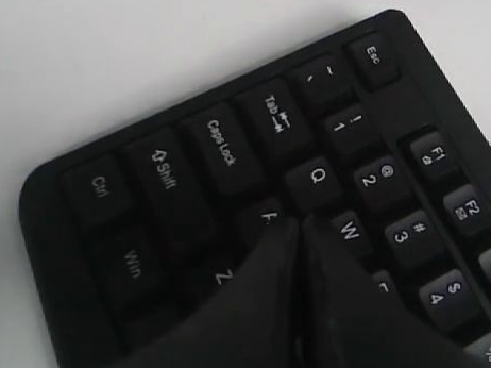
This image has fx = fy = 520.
The arm's lateral step to align the jaws with the keyboard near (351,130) is 1.7 cm right.
The keyboard lies ahead of the gripper tips, along the gripper axis, by 5.3 cm.
In the gripper's frame, the keyboard sits relative to its pointing line, up or down, at 1.8 cm up.
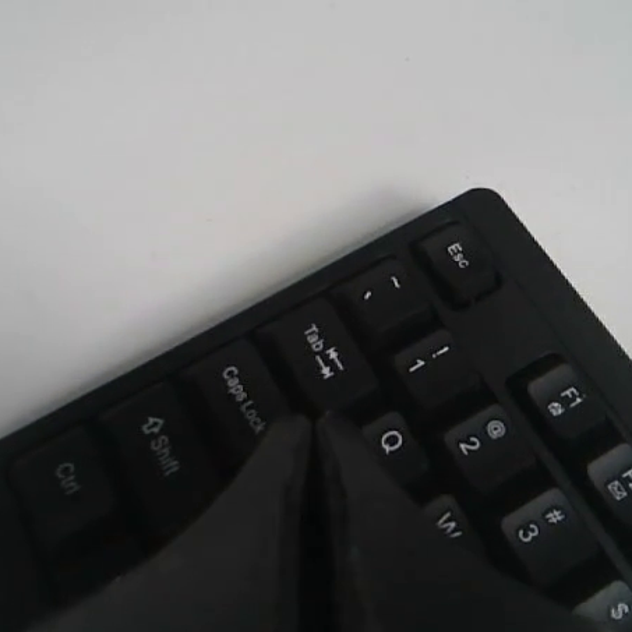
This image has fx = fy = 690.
The arm's lateral step to align the jaws with the keyboard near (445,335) is 2.9 cm right.
The keyboard lies ahead of the gripper tips, along the gripper axis, by 3.4 cm.
In the gripper's frame, the keyboard sits relative to its pointing line, up or down, at 1.7 cm up.
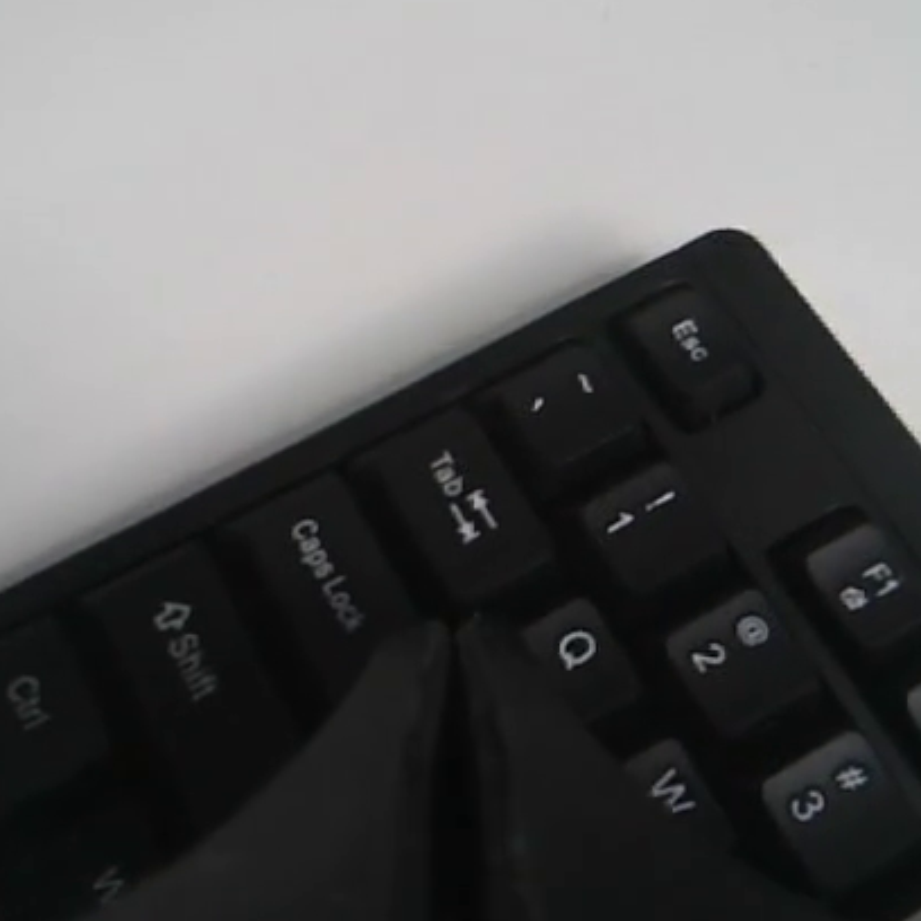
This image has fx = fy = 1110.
The arm's lateral step to align the jaws with the keyboard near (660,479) is 2.7 cm right.
The keyboard lies ahead of the gripper tips, along the gripper axis, by 2.9 cm.
In the gripper's frame, the keyboard sits relative to its pointing line, up or down, at 2.1 cm up.
